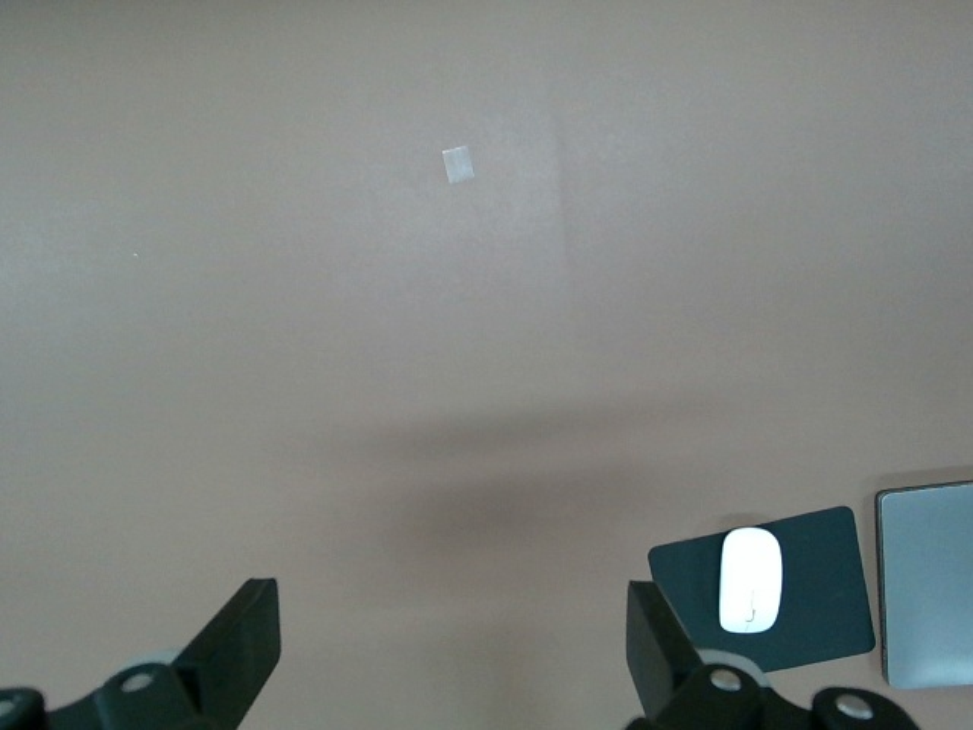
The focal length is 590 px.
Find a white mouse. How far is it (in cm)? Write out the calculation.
Position in the image: (748, 578)
Opposite edges: (751, 528), (751, 633)
Apparent span = 633 - 528 = 105 px
Real span: about 10.8 cm
Depth = focal length * real span / apparent span = 590 * 10.8 / 105 = 60.7 cm
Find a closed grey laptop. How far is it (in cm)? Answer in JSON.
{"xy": [928, 584], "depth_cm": 58.1}
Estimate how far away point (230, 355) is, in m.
0.58
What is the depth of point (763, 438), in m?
0.57
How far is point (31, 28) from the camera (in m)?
0.55
